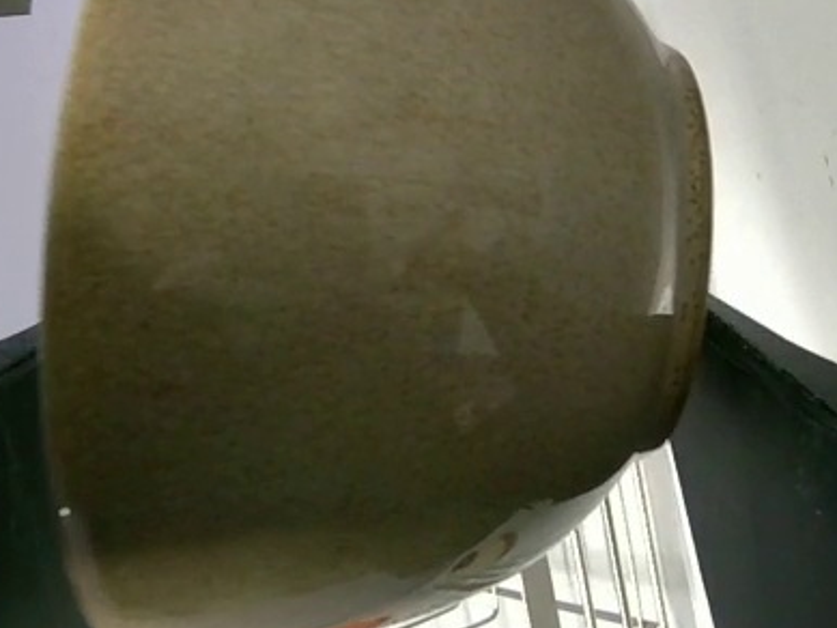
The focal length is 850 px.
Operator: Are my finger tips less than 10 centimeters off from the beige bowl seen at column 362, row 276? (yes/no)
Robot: yes
